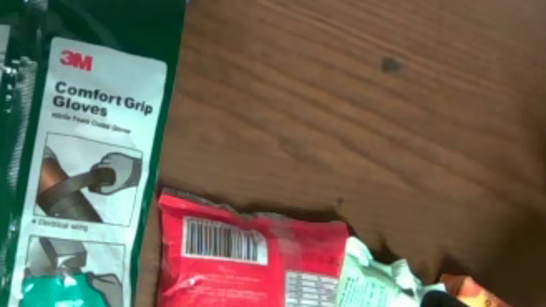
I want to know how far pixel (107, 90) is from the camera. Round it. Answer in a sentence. Pixel (107, 90) is at a depth of 0.26 m.
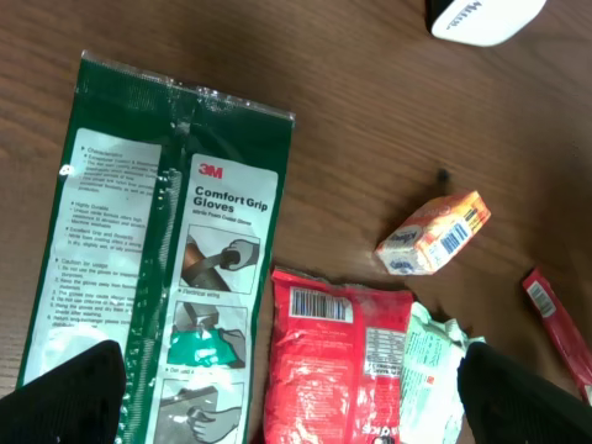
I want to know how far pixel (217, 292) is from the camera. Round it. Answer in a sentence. Pixel (217, 292) is at a depth of 0.25 m.
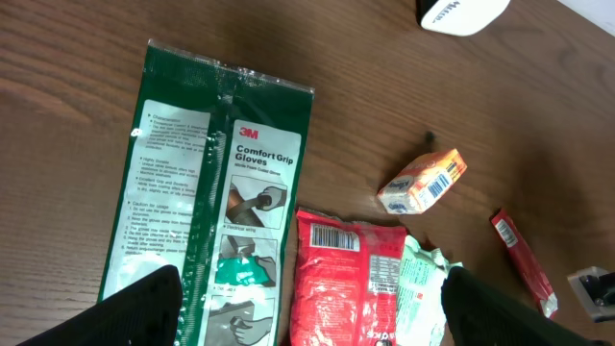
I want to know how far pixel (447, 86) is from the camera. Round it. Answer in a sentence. Pixel (447, 86) is at a depth of 0.37 m.
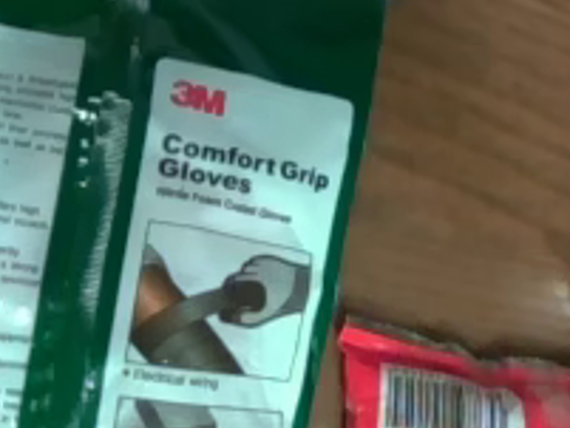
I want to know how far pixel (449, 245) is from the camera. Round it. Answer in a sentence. Pixel (449, 245) is at a depth of 0.30 m.
